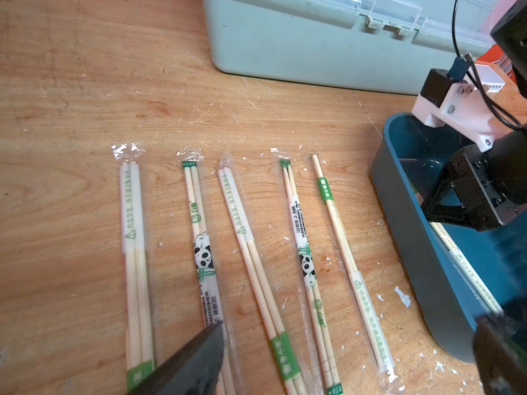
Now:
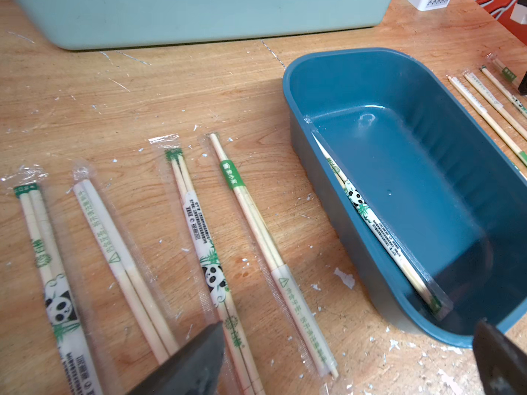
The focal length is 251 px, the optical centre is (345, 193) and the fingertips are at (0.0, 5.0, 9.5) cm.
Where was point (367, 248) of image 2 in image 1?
[441, 264]
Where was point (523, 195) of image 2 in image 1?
out of view
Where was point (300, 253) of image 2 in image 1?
[369, 266]
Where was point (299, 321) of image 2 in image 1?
[367, 320]
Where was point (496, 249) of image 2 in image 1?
out of view
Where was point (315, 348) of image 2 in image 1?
[378, 346]
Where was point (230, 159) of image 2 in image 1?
[325, 177]
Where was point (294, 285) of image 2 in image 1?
[365, 290]
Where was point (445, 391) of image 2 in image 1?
out of view
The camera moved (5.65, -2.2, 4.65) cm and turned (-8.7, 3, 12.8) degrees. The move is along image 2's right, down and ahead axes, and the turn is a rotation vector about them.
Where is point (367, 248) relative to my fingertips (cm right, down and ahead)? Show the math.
Match in image 1: (441, 264)
Lens distortion: small
Without the rotation = (441, 264) rotated by (8.7, -3, -12.8) degrees = (433, 203)
Parallax in x = 433 − 367 = 66 px
Pixels from centre = 433 − 345 = 88 px
Depth = (focal length × move right − pixels from centre × move ahead) / parallax = (251 × 5.65 − 88 × 4.65) / 66 = (1418.15 − 409.2) / 66 = 1008.95 / 66 = 15.3 cm
Right of the camera ≈ 1.3 cm
Down from the camera ≈ 3.1 cm
From the fingertips = (right, down, depth) − fingertips = (1.3, 3.1, 15.3) − (0.0, 5.0, 9.5) = (1.3, -1.9, 5.8) cm
Between the fingers? no
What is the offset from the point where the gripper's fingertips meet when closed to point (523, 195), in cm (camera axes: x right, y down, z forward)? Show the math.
Match in image 1: out of view, so can't triangulate
Estimated depth ≈ 21.7 cm
Right of the camera = (x − centre x) × depth / focal length = (523 − 345) × 21.7 / 251 = 15.4 cm
Down from the camera = (y − centre y) × depth / focal length = (195 − 193) × 21.7 / 251 = 0.2 cm
From the fingertips = (right, down, depth) − fingertips = (15.4, 0.2, 21.7) − (0.0, 5.0, 9.5) = (15.4, -4.8, 12.2) cm
Between the fingers? no
